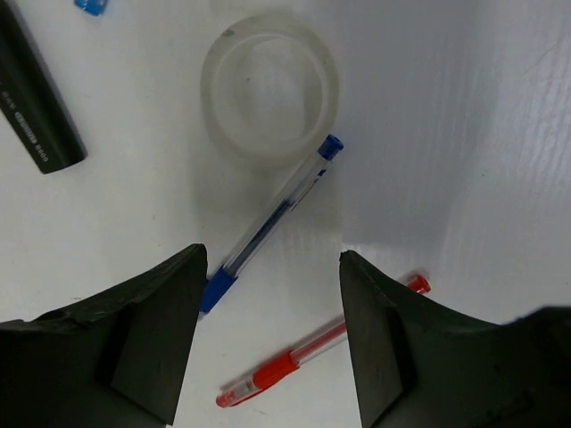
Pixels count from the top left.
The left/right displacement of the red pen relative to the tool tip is 0.005 m right.
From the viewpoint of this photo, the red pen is 0.194 m away.
